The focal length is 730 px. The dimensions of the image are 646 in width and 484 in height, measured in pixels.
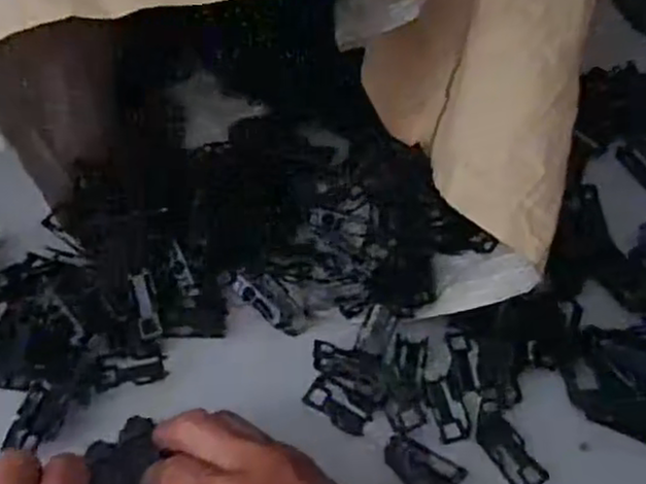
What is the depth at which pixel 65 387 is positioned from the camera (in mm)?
417

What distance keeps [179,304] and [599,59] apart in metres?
0.374

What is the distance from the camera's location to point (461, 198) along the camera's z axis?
0.413 m

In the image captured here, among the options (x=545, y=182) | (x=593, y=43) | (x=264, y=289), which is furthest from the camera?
(x=593, y=43)

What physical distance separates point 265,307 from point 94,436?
0.389ft

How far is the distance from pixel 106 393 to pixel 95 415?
1.4 centimetres

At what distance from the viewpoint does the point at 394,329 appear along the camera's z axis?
0.439 m

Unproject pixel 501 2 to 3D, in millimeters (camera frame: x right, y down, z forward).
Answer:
(106, -143, 432)

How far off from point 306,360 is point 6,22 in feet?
0.786

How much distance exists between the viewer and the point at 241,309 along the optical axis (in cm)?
44.4

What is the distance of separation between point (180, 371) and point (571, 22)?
31.0 cm

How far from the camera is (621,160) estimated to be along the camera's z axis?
54.6cm

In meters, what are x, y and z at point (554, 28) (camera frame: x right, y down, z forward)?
(0.137, -0.126, 0.428)

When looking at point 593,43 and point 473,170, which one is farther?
point 593,43

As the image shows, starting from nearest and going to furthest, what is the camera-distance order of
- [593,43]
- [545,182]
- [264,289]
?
[545,182] < [264,289] < [593,43]

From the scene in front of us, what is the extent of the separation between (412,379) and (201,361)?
124mm

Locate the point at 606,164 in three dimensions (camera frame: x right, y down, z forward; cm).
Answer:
(21.4, -5.9, 54.7)

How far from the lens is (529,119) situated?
1.343ft

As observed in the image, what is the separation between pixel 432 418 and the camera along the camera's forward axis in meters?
0.417

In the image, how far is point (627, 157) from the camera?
21.45 inches

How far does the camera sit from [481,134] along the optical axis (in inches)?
16.44

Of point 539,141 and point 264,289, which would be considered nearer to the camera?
point 539,141
